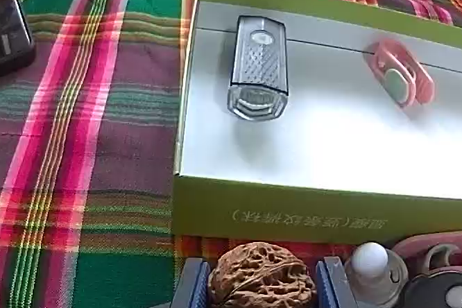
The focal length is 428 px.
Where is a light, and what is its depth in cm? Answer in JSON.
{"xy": [256, 67], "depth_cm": 19.7}
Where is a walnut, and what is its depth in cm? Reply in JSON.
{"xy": [261, 291], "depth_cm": 10.5}
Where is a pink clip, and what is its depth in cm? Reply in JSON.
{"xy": [399, 71], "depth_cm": 23.4}
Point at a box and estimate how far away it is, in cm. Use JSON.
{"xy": [373, 225], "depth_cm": 15.7}
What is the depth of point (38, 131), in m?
0.18
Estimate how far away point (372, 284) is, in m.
0.14
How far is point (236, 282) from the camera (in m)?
0.11
